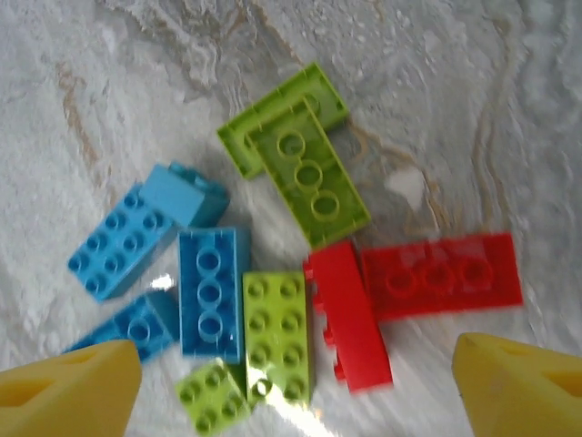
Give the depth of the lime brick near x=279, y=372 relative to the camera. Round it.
around 17 centimeters
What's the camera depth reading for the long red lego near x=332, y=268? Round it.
around 16 centimeters
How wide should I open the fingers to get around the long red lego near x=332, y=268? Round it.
around 2 centimeters
